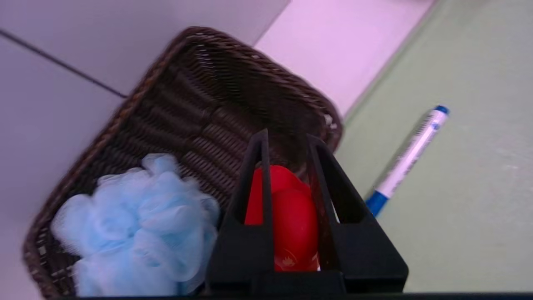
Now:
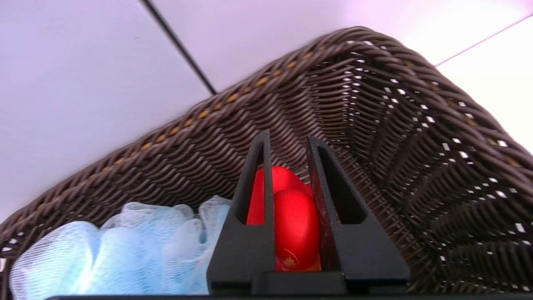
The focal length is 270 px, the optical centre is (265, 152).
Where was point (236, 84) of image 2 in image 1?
[135, 86]
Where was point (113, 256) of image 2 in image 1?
[101, 200]
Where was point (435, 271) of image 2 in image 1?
[298, 147]
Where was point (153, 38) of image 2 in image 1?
[71, 79]
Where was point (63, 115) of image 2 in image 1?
[38, 141]
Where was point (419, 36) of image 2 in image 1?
[243, 12]
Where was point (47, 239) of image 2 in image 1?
[62, 209]
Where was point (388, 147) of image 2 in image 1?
[243, 88]
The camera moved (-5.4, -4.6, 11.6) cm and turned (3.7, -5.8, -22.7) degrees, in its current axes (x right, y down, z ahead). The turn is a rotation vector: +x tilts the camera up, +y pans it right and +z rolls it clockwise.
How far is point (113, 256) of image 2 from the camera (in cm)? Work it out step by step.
Same point in image 1: (101, 200)
Lens distortion: small
Without the rotation = (101, 200) rotated by (-3.7, 5.8, 22.7) degrees = (126, 156)
Shift in y = 156 − 256 = -100 px
Pixels from centre = 156 − 152 = 4 px
Depth = (focal length × move down − pixels from centre × move ahead) ÷ shift = (270 × (-4.6) − 4 × 11.6) ÷ (-100) = (-1242 − 46.4) ÷ (-100) = -1288.4 ÷ (-100) = 12.9 cm
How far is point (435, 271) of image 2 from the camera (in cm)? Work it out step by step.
Same point in image 1: (298, 147)
Lens distortion: small
Without the rotation = (298, 147) rotated by (-3.7, 5.8, 22.7) degrees = (321, 183)
Shift in x = 321 − 435 = -114 px
Pixels from centre = 321 − 265 = 56 px
Depth = (focal length × move right − pixels from centre × move ahead) ÷ shift = (270 × (-5.4) − 56 × 11.6) ÷ (-114) = (-1458 − 649.6) ÷ (-114) = -2107.6 ÷ (-114) = 18.5 cm
